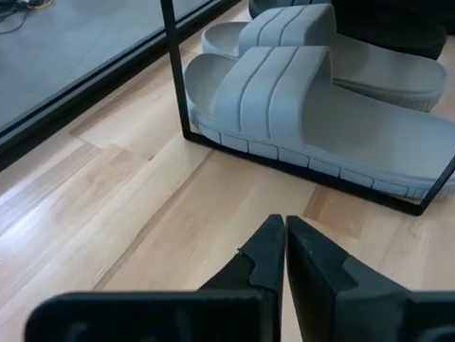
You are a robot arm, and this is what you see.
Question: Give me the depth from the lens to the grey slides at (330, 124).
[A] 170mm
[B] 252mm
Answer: B

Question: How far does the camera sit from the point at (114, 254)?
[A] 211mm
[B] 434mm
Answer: A

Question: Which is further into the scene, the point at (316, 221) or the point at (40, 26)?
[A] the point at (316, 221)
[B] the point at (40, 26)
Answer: B

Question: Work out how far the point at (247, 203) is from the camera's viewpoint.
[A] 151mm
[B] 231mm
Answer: B

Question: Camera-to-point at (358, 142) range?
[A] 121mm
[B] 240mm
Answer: B

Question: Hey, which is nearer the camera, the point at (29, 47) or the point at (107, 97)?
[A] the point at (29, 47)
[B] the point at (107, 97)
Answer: B

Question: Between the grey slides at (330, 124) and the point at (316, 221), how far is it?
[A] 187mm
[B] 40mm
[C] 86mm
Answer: C

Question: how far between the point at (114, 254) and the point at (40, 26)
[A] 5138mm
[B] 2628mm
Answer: B

